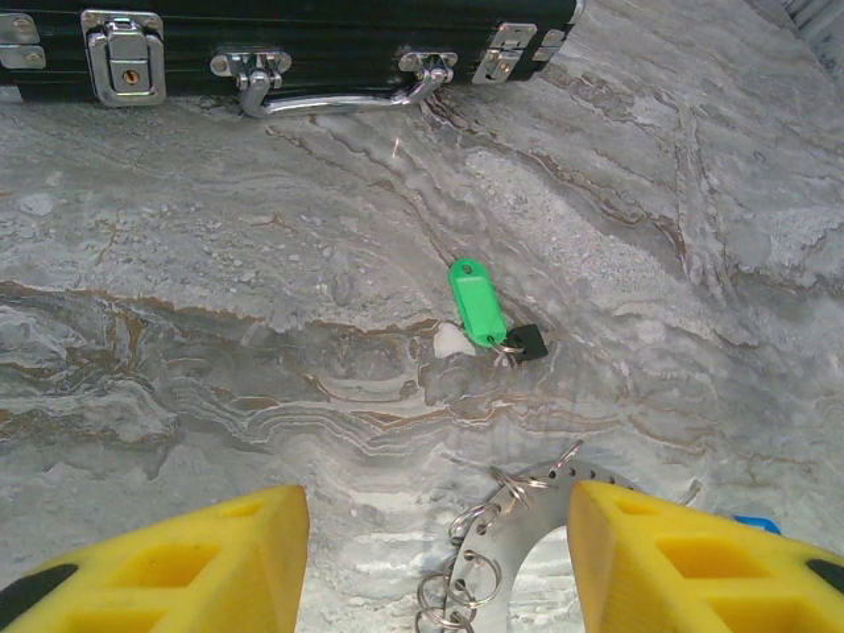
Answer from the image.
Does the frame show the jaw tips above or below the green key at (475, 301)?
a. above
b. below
b.

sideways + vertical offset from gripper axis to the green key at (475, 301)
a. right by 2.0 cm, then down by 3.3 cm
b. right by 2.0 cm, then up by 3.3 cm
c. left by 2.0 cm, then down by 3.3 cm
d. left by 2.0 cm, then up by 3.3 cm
a.

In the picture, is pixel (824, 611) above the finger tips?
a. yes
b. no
b.

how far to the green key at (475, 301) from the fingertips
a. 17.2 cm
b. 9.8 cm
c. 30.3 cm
a.

